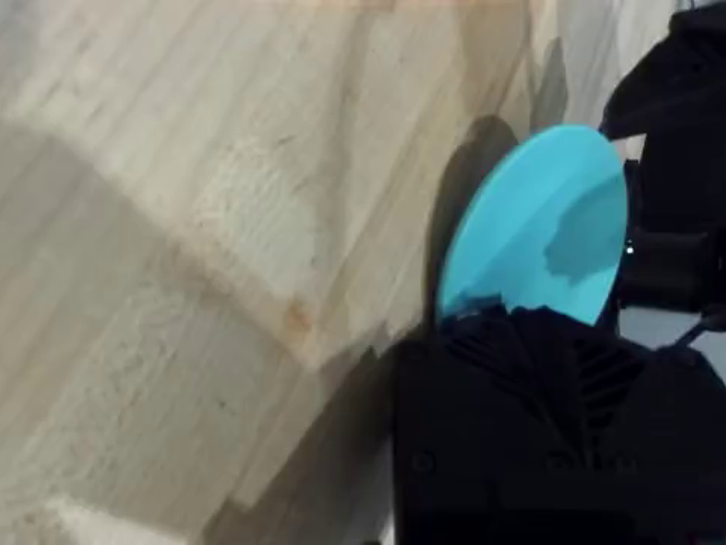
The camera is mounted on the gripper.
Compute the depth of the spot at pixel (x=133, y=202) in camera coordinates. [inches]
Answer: 3.5 inches.
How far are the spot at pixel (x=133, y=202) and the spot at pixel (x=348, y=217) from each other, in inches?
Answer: 2.4 inches.
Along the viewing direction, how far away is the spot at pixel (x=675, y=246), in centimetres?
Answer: 42.8 centimetres.
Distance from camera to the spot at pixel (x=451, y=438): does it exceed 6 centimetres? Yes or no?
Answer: Yes.
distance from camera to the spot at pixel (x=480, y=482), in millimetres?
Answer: 119 millimetres.
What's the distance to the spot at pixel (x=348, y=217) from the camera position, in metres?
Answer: 0.140 metres.
